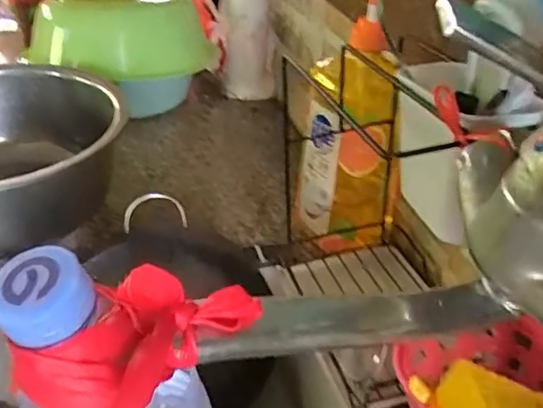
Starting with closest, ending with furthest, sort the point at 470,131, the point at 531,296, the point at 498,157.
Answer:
the point at 531,296 → the point at 498,157 → the point at 470,131

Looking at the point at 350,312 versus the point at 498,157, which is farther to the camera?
the point at 498,157

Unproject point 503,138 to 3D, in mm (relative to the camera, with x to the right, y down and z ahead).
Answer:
(127, -36, 335)

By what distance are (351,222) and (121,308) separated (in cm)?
46.2

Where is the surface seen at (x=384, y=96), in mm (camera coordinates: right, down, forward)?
(117, -113, 624)

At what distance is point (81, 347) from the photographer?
181 mm

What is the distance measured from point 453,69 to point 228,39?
72.5 centimetres

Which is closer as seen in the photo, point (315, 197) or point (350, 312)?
point (350, 312)

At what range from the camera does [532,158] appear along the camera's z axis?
0.251 meters

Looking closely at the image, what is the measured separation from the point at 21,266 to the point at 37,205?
50.7 centimetres

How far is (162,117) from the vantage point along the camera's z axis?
0.973 meters

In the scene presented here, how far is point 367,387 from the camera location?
1.544 feet

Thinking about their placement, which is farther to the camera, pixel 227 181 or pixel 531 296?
pixel 227 181

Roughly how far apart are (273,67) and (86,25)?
1.187 feet

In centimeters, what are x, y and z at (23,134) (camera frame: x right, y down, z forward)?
(-35.4, -9.9, 79.2)

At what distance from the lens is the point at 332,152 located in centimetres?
60.1

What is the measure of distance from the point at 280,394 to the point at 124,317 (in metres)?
0.648

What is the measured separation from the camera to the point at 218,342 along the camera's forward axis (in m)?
0.219

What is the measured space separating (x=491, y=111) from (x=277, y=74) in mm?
775

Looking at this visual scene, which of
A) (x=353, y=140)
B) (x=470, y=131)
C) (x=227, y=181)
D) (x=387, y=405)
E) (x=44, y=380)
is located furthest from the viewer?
(x=227, y=181)

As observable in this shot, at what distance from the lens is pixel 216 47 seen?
3.524 ft

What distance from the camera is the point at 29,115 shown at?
31.19 inches
